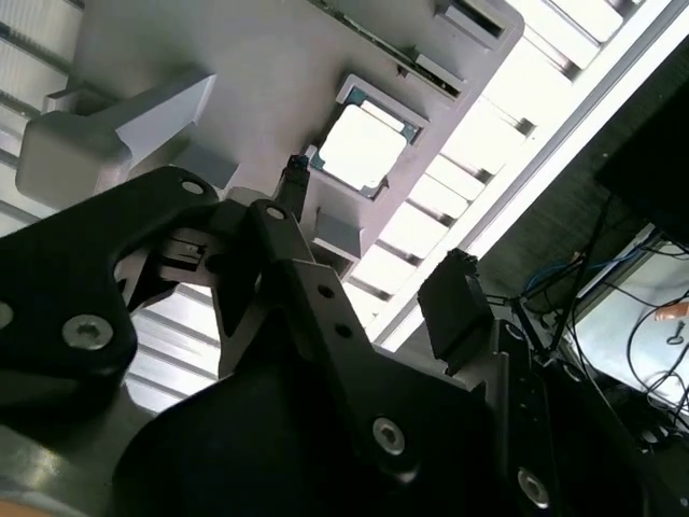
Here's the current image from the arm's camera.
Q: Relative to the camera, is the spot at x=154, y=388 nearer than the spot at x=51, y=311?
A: No
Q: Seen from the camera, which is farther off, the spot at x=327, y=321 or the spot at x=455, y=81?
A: The spot at x=455, y=81
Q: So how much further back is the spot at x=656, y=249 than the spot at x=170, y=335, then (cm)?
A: Roughly 74.8 centimeters
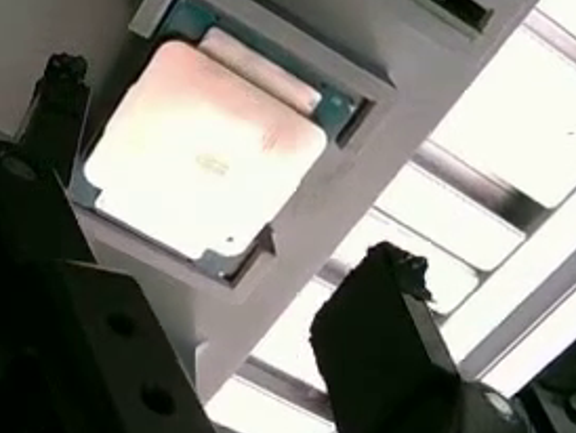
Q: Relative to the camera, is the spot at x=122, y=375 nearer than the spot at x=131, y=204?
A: Yes
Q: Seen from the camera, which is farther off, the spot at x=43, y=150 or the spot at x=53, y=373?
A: The spot at x=43, y=150
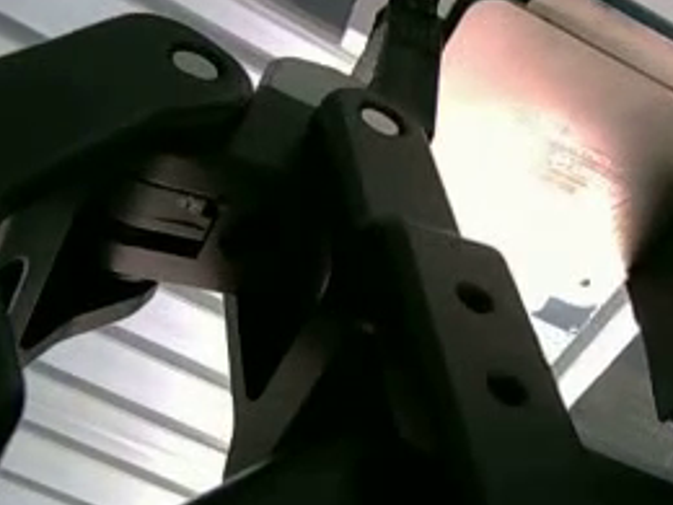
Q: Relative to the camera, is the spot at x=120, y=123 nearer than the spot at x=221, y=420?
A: Yes
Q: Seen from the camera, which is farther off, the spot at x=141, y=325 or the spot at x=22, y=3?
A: The spot at x=141, y=325
